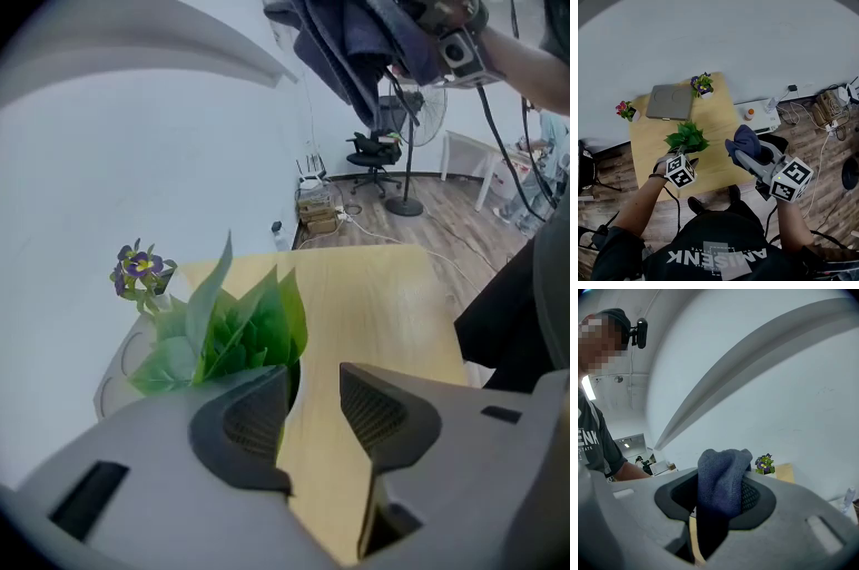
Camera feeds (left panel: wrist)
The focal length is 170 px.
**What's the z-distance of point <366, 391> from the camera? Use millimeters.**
Roughly 74 mm.

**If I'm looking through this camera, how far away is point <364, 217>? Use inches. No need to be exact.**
About 58 in from the camera.

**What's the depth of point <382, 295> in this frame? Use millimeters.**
Roughly 229 mm from the viewpoint.

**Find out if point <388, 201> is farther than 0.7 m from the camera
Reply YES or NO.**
YES

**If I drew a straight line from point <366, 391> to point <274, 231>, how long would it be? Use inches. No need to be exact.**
They're about 44 in apart.

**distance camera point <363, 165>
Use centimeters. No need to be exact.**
The camera is 155 cm from point <363, 165>.

